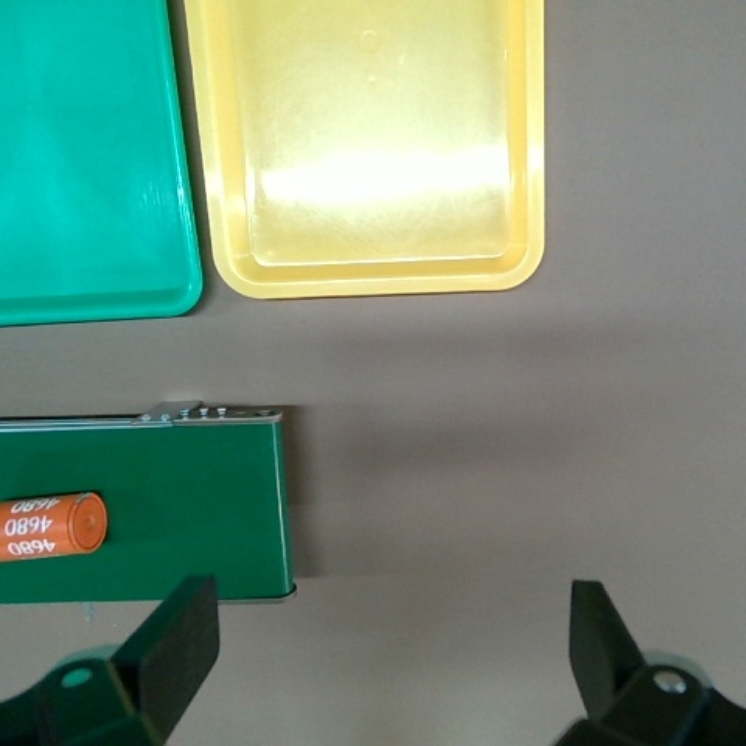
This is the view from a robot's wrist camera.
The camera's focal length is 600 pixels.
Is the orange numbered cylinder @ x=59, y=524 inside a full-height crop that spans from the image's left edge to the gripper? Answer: yes
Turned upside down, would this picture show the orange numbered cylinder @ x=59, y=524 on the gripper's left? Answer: no
